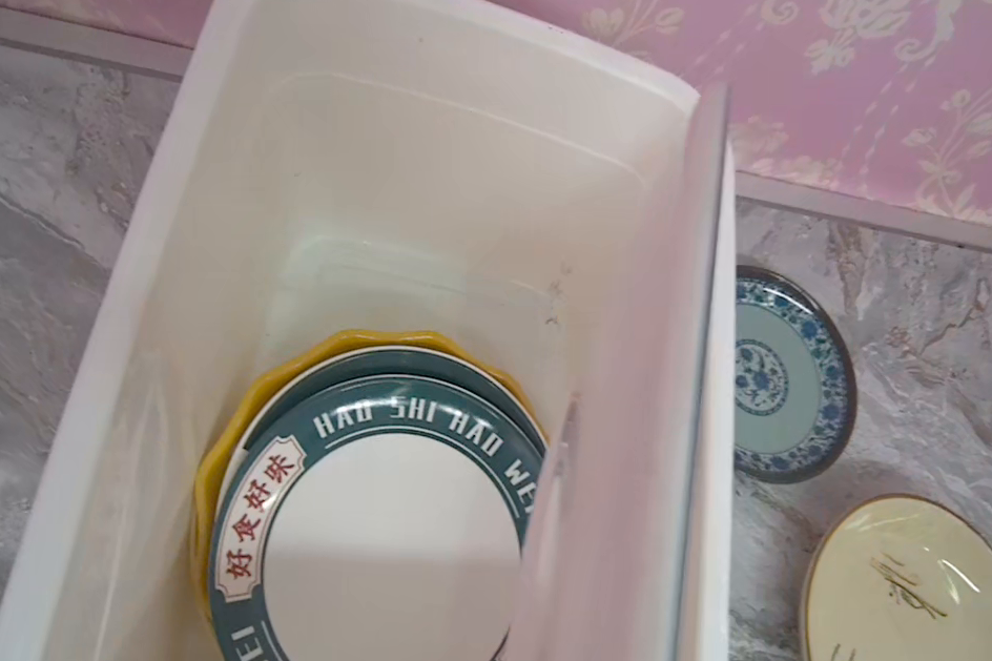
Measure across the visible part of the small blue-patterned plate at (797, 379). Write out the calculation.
Physical size ~ 13.8 cm
Opposite edges: (795, 285), (795, 480)
Size in pixels = 480 - 285 = 195 px
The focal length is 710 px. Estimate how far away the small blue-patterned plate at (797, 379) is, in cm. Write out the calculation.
Depth = focal length * physical size / size in pixels = 710 * 13.8 / 195 = 50.2 cm
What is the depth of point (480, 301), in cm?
46.8
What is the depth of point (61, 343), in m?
0.395
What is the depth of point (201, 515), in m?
0.337
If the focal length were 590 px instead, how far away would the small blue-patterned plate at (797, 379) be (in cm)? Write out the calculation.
Depth = focal length * physical size / size in pixels = 590 * 13.8 / 195 = 41.8 cm
